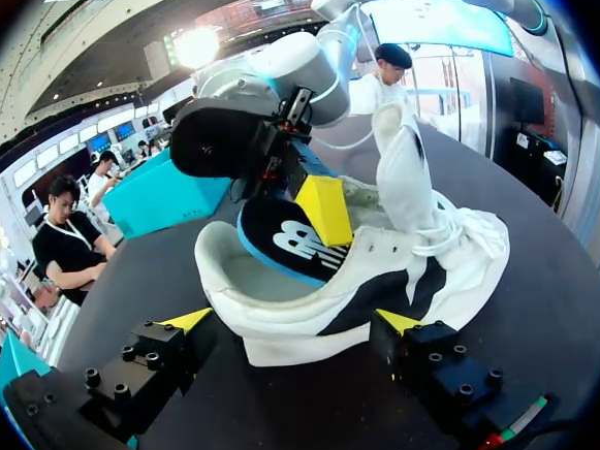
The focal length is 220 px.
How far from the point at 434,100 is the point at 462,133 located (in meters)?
1.28

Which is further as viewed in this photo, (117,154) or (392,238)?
(117,154)

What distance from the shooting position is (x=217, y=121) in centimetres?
14.3

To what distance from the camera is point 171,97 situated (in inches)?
199.46

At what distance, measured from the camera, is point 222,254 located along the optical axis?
0.14 m

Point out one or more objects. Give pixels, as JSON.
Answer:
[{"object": "tongue", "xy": [404, 163]}]

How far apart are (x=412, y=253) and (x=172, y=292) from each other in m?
0.30

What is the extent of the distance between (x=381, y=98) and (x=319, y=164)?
137.6 cm

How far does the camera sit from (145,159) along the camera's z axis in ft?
8.02

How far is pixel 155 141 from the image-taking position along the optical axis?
7.449 feet

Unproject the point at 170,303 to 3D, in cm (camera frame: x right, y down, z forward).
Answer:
(-17.5, 10.7, 24.6)

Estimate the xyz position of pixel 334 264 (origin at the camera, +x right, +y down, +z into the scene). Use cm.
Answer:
(2.0, 2.3, 12.3)

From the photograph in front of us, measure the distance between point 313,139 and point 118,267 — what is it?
0.67 m

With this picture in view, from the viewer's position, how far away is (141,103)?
4.84m

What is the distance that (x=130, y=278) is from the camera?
12.40 inches

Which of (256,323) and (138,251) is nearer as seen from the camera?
(256,323)

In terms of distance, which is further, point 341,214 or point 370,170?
point 370,170

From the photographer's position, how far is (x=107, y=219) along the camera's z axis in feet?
5.57
